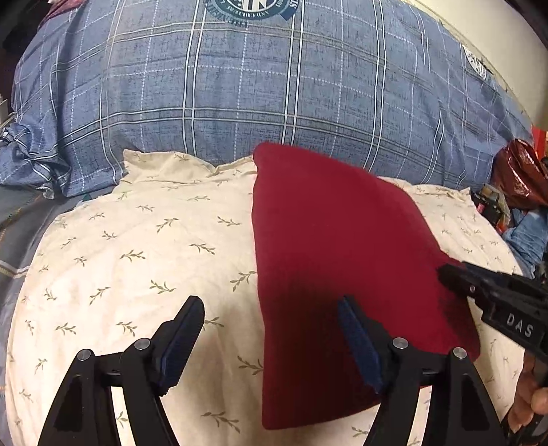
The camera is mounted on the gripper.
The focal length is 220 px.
Please report the distance between the lens and the point at x=355, y=58. Measure in millimeters. No need to be exact. Leave out the unit.

294

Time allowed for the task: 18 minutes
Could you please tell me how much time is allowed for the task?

The time allowed for the task is 18 minutes.

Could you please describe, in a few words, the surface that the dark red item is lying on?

Cream fabric with small leafy sprigs

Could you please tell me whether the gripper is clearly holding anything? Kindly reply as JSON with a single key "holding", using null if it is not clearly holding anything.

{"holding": null}

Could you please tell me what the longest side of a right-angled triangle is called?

The hypotenuse

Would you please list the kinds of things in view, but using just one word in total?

Fabrics

